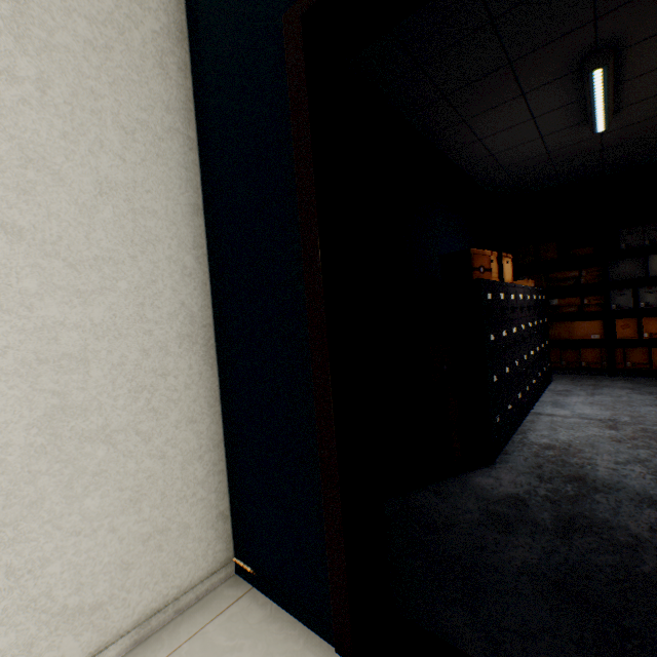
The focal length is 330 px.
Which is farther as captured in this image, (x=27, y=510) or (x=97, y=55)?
(x=97, y=55)

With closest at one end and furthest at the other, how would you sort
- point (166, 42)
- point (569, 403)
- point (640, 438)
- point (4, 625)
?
point (4, 625)
point (166, 42)
point (640, 438)
point (569, 403)

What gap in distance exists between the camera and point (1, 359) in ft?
3.21

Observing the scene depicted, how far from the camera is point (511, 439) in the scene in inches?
109

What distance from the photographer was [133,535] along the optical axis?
122cm

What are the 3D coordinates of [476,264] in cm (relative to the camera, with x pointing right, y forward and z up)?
(122, 271, 53)

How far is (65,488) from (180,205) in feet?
3.70

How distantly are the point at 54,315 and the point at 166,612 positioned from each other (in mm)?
1198

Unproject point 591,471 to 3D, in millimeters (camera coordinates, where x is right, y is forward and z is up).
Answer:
(1721, 2146, -936)

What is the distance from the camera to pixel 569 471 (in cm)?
217

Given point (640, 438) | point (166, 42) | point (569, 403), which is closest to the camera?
point (166, 42)

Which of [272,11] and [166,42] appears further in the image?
[166,42]

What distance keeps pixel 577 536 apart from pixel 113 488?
204 centimetres

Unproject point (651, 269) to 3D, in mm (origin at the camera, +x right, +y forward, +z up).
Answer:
(4334, 4410, 792)

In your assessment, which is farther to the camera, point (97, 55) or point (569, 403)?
point (569, 403)

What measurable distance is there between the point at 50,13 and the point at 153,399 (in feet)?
4.52

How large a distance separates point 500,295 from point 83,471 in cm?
291

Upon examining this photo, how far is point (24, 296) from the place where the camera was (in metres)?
1.02

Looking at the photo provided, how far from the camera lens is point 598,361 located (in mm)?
4883

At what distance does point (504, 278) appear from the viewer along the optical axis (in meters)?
3.17

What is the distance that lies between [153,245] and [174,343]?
0.40 meters

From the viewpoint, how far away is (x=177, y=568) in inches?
52.4

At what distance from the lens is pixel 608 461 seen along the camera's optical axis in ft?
7.43
